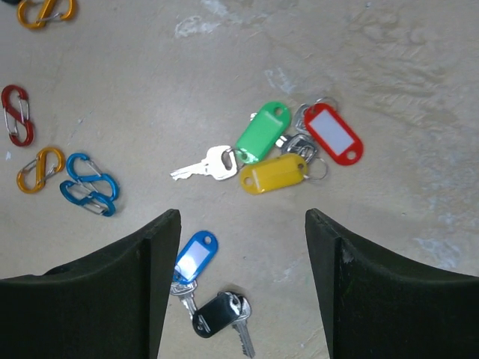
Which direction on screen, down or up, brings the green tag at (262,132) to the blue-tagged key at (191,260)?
down

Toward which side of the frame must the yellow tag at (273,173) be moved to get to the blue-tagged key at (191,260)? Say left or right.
left

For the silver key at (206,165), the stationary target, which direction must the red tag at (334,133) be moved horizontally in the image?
left

